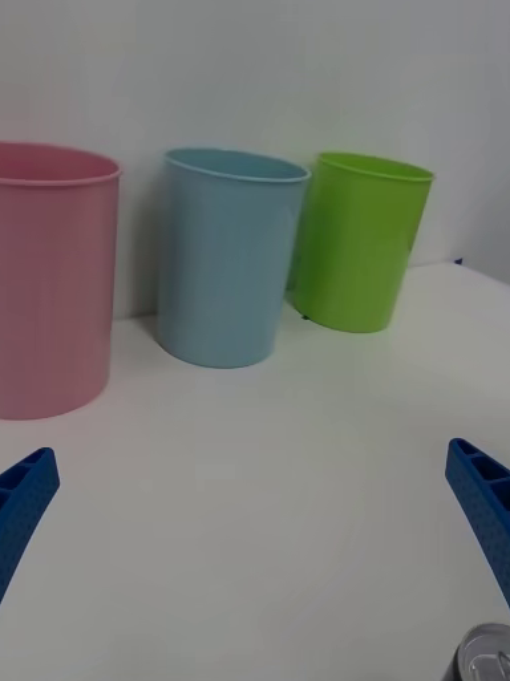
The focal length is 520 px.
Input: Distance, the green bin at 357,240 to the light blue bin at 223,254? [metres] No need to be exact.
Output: Approximately 0.22 metres.
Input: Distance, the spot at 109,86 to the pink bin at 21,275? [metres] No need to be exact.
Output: Approximately 0.25 metres.
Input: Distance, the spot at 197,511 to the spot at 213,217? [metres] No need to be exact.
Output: Approximately 0.28 metres.
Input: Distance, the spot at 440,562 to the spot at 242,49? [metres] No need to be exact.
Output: Approximately 0.57 metres.
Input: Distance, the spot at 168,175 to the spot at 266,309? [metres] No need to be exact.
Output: Approximately 0.18 metres.
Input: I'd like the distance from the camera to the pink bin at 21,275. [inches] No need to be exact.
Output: Around 17 inches.
